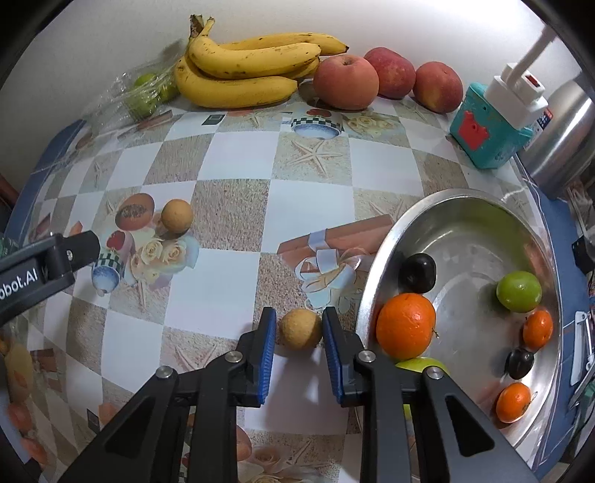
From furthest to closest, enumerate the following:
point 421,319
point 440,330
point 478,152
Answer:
point 478,152, point 440,330, point 421,319

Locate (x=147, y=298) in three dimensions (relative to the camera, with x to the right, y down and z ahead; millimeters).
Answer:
(-114, 33, 147)

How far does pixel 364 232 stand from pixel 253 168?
0.345 feet

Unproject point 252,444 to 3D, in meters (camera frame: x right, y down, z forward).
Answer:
(-0.029, 0.126, 0.111)

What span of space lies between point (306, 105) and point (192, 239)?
19.2 centimetres

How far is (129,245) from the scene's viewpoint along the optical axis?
0.533ft

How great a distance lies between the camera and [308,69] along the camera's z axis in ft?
0.677

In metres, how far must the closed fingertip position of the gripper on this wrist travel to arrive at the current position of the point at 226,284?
0.056

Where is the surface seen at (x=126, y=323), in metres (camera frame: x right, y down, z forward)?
(-0.134, 0.054, 0.139)

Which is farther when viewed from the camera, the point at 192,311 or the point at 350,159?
the point at 350,159

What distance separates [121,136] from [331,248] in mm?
323

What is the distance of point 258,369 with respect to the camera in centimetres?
7.3

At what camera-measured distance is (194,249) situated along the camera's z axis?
160 millimetres

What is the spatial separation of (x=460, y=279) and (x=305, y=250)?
128 millimetres

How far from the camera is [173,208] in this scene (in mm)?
148

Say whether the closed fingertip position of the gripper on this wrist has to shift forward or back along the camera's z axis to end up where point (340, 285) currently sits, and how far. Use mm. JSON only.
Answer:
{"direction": "forward", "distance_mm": 20}

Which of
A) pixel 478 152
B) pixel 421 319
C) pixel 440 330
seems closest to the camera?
pixel 421 319

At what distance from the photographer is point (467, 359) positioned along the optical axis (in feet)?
0.415

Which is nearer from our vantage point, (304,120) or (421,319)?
(421,319)

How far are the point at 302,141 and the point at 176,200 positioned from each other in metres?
0.122

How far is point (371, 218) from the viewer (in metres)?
0.166

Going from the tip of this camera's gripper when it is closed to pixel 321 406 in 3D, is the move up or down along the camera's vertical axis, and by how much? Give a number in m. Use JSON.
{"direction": "down", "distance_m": 0.060}

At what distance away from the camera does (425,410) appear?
0.054 m

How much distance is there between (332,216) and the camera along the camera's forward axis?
0.544 ft

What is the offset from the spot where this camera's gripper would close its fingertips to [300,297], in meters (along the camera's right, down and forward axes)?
(0.002, -0.009, 0.018)

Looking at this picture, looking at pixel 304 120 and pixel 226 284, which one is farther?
pixel 304 120
